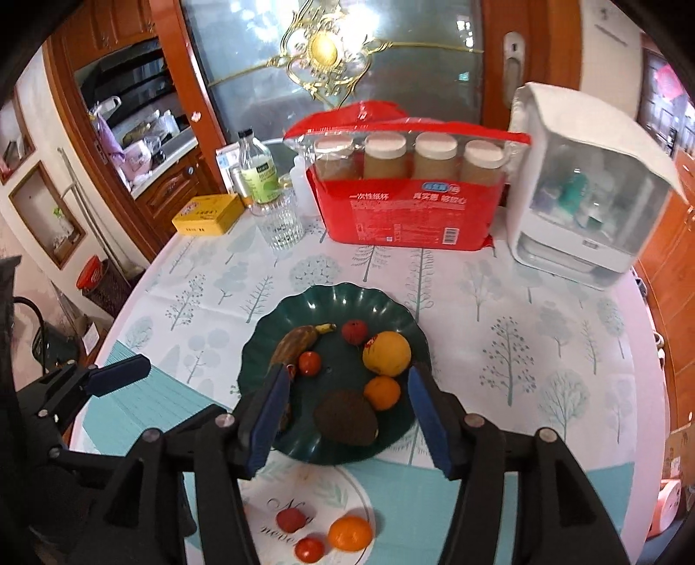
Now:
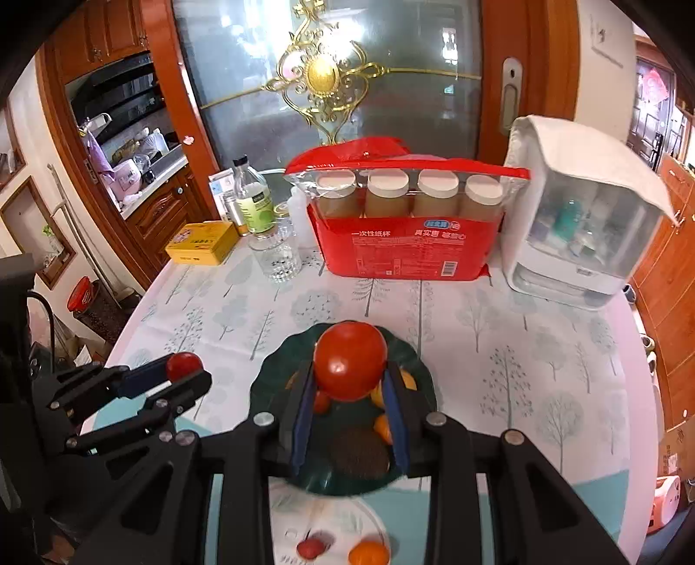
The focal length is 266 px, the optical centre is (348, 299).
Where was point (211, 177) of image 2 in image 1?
[218, 151]
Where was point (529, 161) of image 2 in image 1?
[531, 129]
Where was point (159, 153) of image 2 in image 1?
[169, 134]
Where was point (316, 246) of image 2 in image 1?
[318, 213]
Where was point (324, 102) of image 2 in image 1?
[327, 76]
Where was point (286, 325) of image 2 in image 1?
[284, 289]
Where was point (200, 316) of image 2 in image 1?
[202, 282]
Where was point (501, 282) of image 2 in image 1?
[505, 254]
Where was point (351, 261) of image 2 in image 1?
[351, 227]
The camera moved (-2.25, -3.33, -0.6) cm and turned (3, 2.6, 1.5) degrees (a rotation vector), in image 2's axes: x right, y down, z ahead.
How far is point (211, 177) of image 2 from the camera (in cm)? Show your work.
Same point in image 1: (218, 151)
Lens distortion: too large to triangulate
Depth by eye ≈ 55.3 cm
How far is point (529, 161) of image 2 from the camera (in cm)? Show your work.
Same point in image 1: (531, 129)
Lens distortion: too large to triangulate
Depth by eye ≈ 28.1 cm
